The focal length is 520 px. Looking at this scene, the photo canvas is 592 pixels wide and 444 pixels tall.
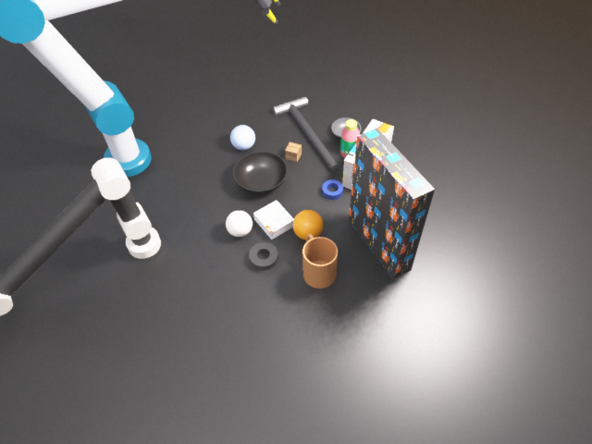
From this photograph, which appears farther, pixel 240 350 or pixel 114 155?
pixel 114 155

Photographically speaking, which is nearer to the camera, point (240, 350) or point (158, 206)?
point (240, 350)

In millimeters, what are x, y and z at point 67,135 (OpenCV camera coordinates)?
(-693, -263, 1590)

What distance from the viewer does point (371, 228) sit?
1257mm

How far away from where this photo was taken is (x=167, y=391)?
1.107m

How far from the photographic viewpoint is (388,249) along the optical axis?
1.220 metres

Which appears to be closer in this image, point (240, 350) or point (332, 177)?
point (240, 350)

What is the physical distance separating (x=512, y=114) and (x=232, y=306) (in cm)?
104.4

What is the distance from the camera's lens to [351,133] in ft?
4.723

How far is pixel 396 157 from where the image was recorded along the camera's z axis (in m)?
1.087

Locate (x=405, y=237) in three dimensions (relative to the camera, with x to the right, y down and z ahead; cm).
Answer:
(23.6, 3.3, 112.5)

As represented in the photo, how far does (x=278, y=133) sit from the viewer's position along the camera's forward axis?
62.05 inches

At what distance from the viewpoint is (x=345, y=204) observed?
1.404 metres

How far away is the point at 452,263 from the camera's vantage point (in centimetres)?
128.6

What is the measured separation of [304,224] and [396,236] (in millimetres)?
241

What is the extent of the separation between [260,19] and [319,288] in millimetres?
1163

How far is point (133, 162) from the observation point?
4.814ft

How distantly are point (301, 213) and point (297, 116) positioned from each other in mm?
409

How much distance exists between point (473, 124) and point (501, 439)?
919 mm

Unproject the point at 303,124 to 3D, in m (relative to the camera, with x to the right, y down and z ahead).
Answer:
(0.023, -0.291, 1.563)

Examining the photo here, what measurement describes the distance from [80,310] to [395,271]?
744 mm
